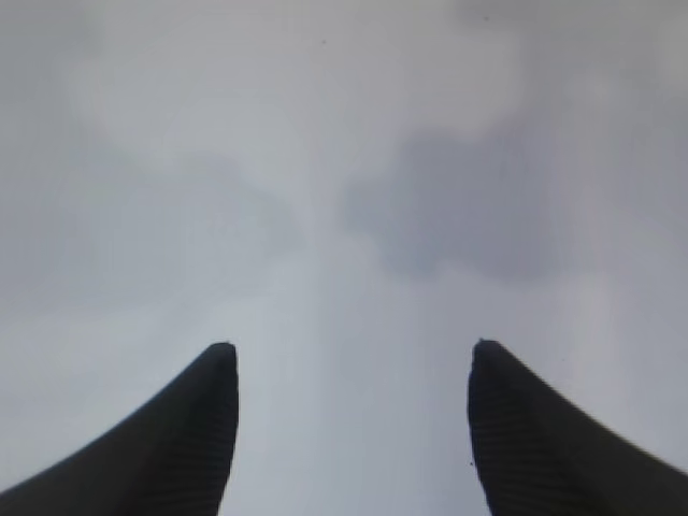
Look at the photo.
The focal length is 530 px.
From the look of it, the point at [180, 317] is 23.5 cm from the camera.
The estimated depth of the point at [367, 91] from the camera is 23.7 cm.
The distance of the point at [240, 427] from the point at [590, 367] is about 15.7 cm.
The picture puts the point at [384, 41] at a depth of 23.7 cm.
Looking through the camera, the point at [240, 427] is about 23.5 cm away.
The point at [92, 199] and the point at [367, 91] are 13.1 cm apart.
